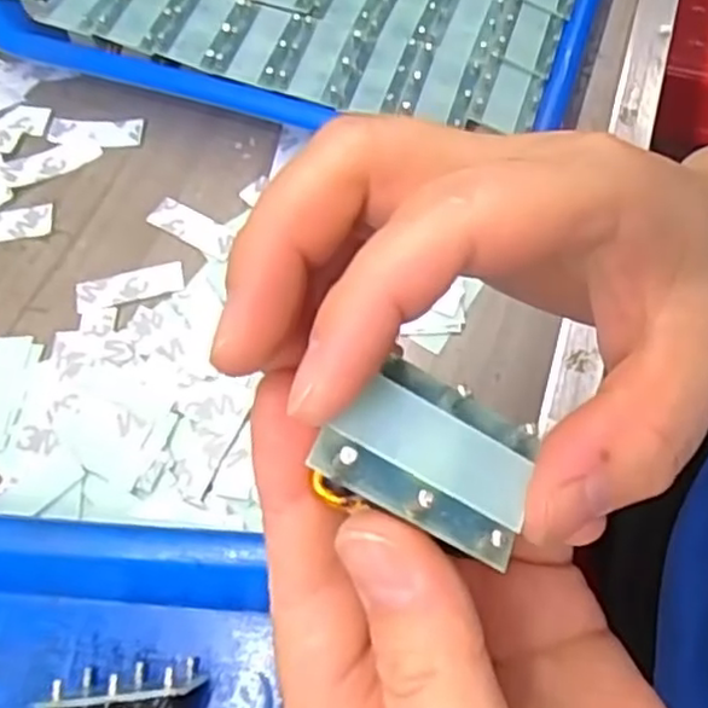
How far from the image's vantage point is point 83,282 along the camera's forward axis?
308 millimetres

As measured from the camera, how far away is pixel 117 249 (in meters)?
0.31

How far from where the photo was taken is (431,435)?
13.8 centimetres

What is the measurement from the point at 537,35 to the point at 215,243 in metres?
0.16

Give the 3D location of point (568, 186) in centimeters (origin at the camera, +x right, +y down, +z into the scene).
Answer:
(3.9, -3.1, 13.5)

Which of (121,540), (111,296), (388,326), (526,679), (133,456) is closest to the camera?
(388,326)

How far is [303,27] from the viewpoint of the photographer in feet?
1.00

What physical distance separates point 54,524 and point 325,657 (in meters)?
0.12

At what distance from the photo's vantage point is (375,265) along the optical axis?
0.13 m

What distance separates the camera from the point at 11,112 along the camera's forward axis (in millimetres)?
338

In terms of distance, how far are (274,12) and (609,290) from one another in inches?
8.74

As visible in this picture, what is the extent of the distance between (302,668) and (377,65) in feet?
0.75

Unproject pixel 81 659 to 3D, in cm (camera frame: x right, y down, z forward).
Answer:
(-7.9, 8.9, 25.9)

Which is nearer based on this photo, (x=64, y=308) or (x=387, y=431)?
(x=387, y=431)

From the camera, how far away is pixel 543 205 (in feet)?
0.44

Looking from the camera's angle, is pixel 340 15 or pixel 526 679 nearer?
pixel 526 679

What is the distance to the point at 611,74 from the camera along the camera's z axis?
1.093 ft

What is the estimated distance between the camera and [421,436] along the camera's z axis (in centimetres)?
13.7

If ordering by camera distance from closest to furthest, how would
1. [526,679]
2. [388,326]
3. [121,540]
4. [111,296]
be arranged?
[388,326] < [526,679] < [121,540] < [111,296]

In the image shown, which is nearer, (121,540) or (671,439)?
(671,439)

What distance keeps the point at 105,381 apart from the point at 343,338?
17.8 cm

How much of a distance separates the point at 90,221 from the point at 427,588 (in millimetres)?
237

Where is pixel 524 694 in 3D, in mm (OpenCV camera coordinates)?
(37, 71, 169)
